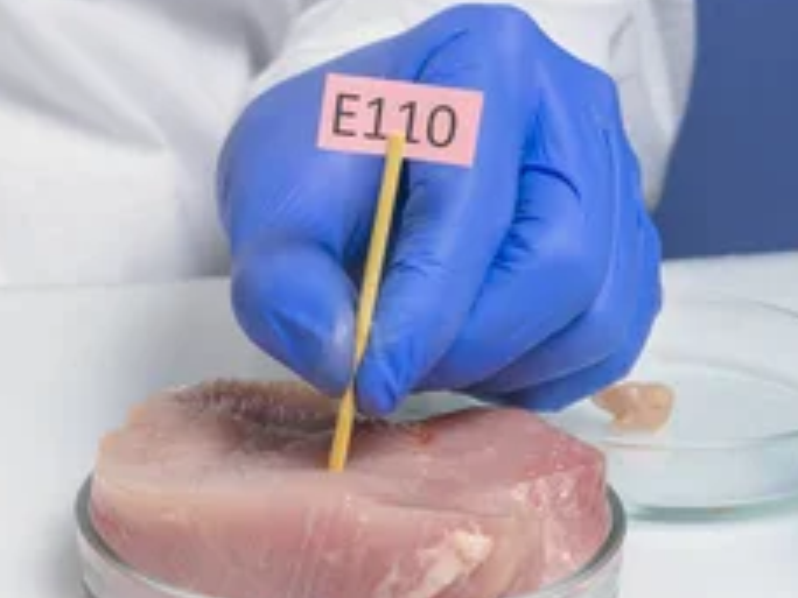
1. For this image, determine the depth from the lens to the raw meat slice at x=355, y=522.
0.64 metres.
